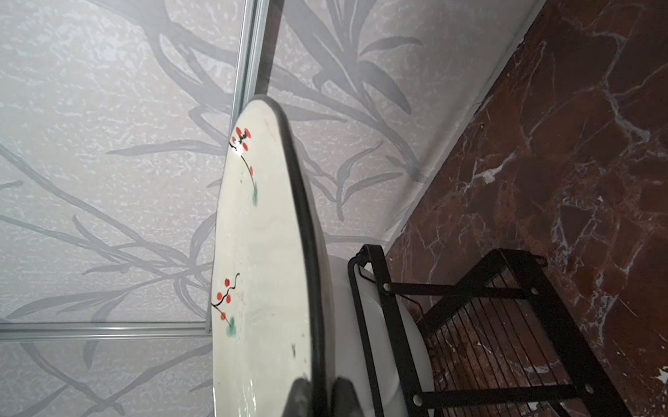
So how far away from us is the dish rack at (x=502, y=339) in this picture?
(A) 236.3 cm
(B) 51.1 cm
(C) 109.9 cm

B

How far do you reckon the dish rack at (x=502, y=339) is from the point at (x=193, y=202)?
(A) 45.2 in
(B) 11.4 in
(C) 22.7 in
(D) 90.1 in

C

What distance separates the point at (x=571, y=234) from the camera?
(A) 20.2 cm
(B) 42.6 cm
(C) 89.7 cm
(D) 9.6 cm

B

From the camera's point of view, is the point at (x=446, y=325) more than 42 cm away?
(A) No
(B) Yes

B

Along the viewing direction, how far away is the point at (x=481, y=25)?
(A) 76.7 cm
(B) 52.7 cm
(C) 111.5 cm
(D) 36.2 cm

B

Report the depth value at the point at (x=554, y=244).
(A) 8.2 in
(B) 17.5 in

B

